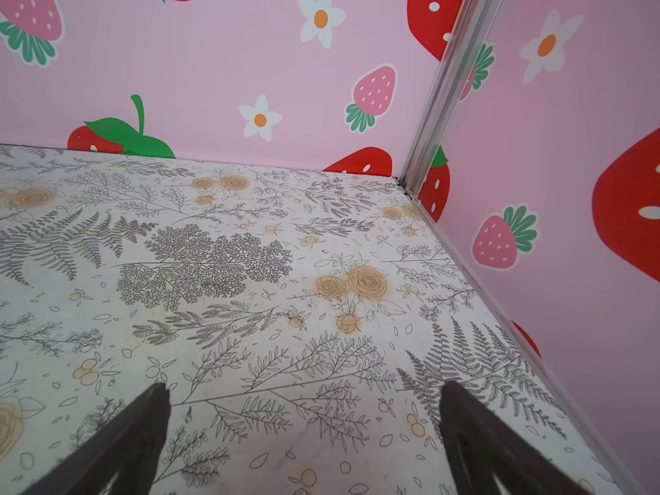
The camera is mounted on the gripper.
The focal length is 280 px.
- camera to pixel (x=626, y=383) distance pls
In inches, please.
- Roughly 9.8 inches.
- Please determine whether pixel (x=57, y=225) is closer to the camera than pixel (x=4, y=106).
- Yes.
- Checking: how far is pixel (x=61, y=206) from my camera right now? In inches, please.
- Roughly 10.7 inches.
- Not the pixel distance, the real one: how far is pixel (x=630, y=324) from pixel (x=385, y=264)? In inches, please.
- Roughly 7.7 inches.
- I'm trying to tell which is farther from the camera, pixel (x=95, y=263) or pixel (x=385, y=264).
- Pixel (x=385, y=264).
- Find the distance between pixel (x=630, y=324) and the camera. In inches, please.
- Roughly 9.7 inches.
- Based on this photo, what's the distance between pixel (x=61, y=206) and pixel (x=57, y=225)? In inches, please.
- Roughly 1.3 inches.
